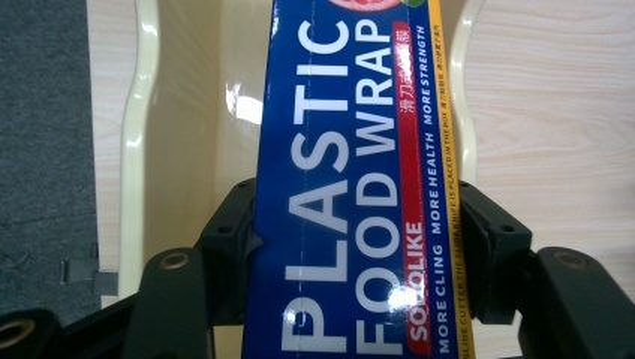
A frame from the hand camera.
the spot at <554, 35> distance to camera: 342 mm
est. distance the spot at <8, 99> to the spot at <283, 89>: 1158 mm
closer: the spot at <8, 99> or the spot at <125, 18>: The spot at <125, 18>
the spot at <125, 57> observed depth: 280 mm
